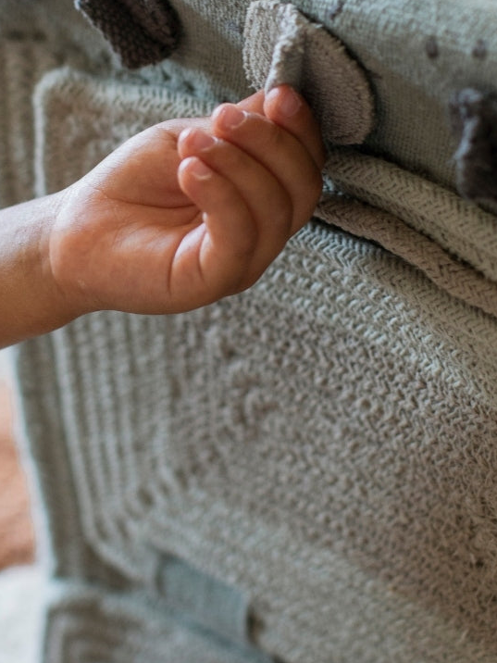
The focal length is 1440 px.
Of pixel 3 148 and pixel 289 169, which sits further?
pixel 3 148

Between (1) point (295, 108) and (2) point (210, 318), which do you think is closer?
(1) point (295, 108)

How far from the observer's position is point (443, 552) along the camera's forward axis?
1.95 feet

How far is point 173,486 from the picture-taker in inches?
27.8

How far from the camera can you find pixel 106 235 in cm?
56

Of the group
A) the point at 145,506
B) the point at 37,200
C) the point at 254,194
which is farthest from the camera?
the point at 145,506

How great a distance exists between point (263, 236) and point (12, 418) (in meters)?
0.57

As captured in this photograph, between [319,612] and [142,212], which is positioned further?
[319,612]

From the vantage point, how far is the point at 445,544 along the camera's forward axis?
1.94 ft

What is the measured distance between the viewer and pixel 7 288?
597mm

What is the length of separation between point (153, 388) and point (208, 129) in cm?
21

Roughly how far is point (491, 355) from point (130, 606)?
1.11 feet

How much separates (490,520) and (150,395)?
20 centimetres

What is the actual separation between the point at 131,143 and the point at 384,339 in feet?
0.40

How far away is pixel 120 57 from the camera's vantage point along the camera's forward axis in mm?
569

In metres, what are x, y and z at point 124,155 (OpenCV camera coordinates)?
(-0.05, -0.07, 0.56)

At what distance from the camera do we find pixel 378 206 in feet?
1.76

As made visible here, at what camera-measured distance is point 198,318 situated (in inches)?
25.3

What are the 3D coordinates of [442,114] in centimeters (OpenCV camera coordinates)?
(6, -7, 48)

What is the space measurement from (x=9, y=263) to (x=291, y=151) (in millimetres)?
147

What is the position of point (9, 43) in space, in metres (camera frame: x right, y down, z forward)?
(-0.11, -0.13, 0.65)

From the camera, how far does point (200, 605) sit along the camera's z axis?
0.74 metres

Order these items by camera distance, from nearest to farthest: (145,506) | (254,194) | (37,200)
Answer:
(254,194), (37,200), (145,506)
